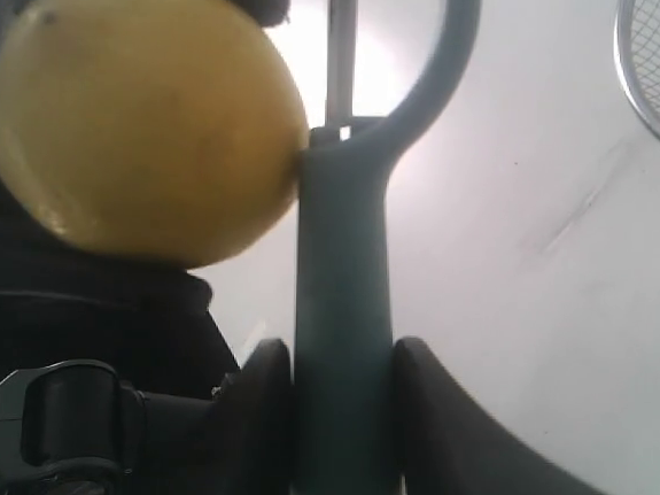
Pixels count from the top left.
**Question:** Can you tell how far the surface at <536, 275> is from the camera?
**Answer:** 12 in.

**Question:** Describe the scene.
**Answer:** Dark gripper fingers hold a grey-green handled tool above a pale surface. A rounded yellow object is at the upper left, and part of a metal-rimmed mesh item shows at the upper right. Black gripper parts fill much of the lower left.

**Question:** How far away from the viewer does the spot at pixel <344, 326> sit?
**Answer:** 4 in.

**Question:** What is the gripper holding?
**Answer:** It is holding a grey-green handle that curves off to one side at the top.

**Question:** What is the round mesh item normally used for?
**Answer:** A round mesh item like this is normally used for straining or sifting food.

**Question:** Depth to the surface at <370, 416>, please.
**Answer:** 4 in.

